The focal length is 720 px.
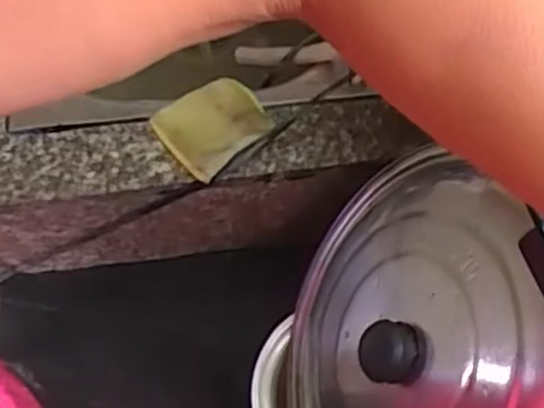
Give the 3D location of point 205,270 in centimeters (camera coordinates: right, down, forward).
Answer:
(-7.4, 7.4, 80.2)

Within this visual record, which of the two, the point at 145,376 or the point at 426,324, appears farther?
the point at 145,376

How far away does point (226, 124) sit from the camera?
26.86 inches

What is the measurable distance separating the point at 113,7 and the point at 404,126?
1.706 ft

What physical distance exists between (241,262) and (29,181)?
0.798 feet

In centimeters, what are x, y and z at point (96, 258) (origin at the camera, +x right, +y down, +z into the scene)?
(-19.0, 5.9, 79.0)

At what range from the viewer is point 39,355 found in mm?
757

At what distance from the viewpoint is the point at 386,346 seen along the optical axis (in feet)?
1.596

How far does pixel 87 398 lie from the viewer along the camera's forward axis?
737mm

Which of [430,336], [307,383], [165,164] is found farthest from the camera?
[165,164]

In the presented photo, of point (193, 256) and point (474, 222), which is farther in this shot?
point (193, 256)

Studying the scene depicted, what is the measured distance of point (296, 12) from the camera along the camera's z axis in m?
0.216

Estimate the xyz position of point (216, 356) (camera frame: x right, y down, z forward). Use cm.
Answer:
(-6.0, 16.4, 76.5)

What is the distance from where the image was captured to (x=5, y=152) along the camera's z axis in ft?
2.260

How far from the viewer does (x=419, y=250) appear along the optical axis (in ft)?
1.682

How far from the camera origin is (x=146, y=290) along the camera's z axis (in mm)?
797

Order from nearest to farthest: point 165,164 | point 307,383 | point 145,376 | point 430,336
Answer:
1. point 430,336
2. point 307,383
3. point 165,164
4. point 145,376

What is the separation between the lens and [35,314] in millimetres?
785

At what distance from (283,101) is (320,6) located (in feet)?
1.622

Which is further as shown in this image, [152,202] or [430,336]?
[152,202]

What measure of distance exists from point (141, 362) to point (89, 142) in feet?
0.787

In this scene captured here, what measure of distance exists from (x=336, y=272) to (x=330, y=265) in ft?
0.039
